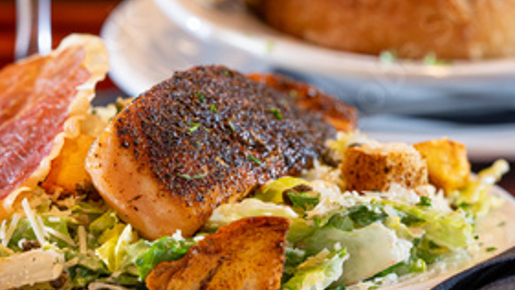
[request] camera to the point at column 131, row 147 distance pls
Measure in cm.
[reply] approx. 92.5 cm
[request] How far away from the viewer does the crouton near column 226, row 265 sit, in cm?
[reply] approx. 88.4 cm
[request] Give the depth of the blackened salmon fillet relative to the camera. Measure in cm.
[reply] approx. 94.0 cm
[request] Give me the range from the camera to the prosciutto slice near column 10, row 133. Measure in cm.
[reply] approx. 100.3 cm
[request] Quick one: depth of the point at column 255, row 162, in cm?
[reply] approx. 95.3 cm
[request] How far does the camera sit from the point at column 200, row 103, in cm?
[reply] approx. 96.0 cm
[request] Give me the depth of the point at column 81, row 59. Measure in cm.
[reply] approx. 101.7 cm
